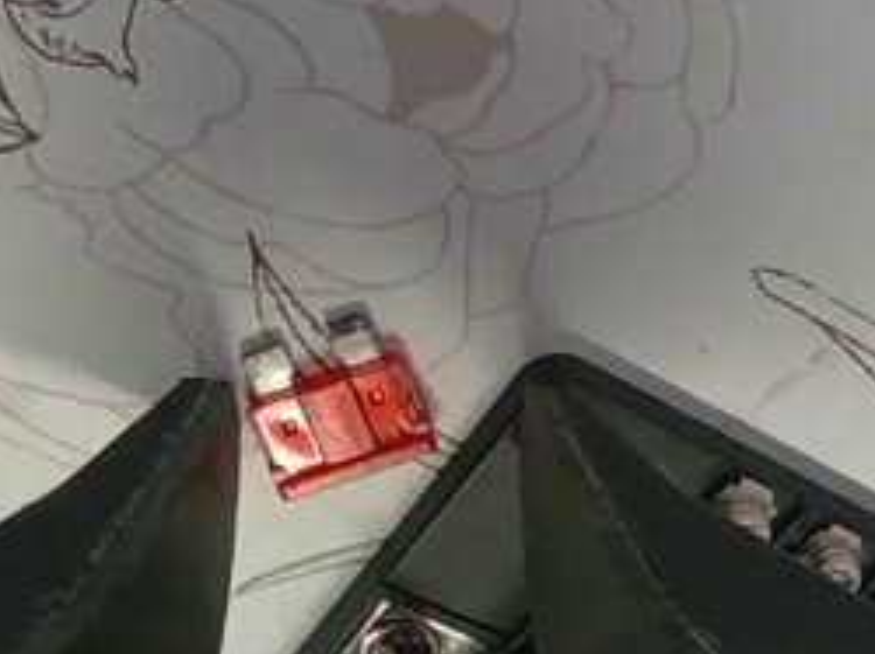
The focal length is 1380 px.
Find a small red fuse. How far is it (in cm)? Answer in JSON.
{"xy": [341, 417], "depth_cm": 15.5}
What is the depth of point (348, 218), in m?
0.145
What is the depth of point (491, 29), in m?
0.136
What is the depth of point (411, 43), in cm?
13.6
